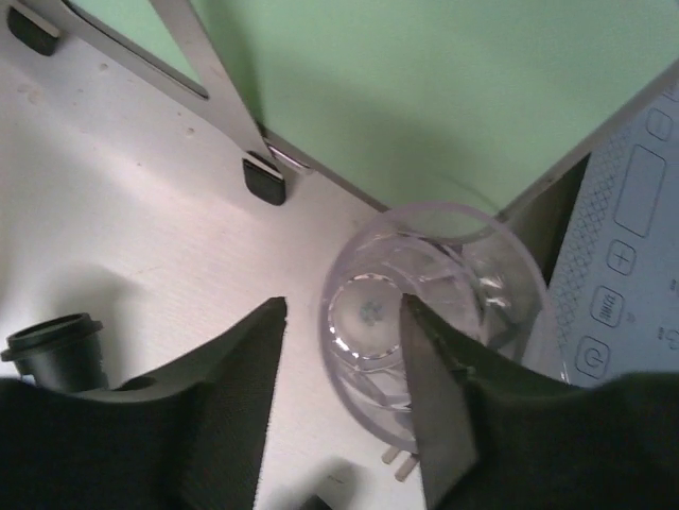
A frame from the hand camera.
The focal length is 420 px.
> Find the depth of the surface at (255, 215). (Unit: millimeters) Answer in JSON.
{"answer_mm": 213}
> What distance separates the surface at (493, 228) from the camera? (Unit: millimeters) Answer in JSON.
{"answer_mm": 154}
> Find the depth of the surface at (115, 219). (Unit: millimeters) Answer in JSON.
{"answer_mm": 199}
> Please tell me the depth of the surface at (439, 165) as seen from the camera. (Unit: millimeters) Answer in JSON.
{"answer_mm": 143}
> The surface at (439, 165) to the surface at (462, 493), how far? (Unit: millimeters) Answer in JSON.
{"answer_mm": 100}
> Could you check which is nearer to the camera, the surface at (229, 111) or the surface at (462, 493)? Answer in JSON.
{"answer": "surface at (462, 493)"}
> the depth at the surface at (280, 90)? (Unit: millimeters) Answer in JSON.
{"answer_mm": 146}
